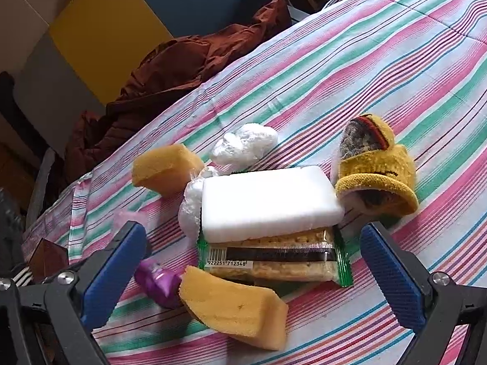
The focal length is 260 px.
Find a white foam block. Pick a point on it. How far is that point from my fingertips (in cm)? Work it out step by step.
Where the fingertips would meet: at (254, 218), depth ~ 12.9 cm
White foam block: at (287, 201), depth ~ 17.4 cm
Ahead = object depth - fingertip depth = 17.4 - 12.9 = 4.5 cm
Right of the fingertips ~ 2.3 cm
Down from the fingertips ~ 0.0 cm
Straight-line distance = sqrt(ahead**2 + right**2 + down**2) = sqrt(4.5**2 + 2.3**2 + 0.0**2) = 5.1 cm
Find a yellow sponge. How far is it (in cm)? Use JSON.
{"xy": [250, 314], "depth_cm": 12.2}
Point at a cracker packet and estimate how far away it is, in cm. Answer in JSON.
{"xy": [310, 255], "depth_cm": 16.5}
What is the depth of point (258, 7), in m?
0.83
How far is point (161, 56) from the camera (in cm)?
50.3
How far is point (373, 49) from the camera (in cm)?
28.0
